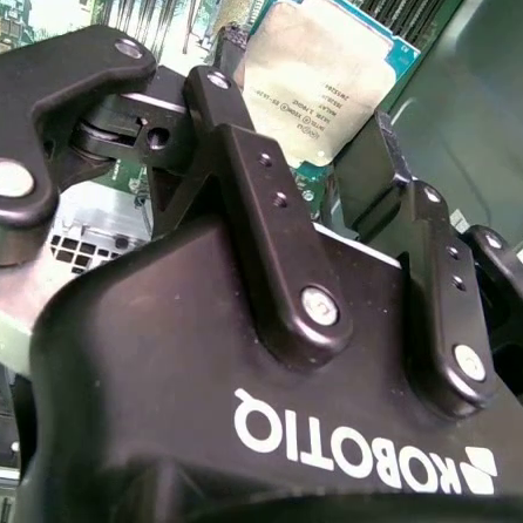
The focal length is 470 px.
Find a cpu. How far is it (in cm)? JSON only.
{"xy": [326, 70], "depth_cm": 12.5}
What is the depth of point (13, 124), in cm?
6.6
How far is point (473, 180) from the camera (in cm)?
19.8
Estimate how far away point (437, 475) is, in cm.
6.1
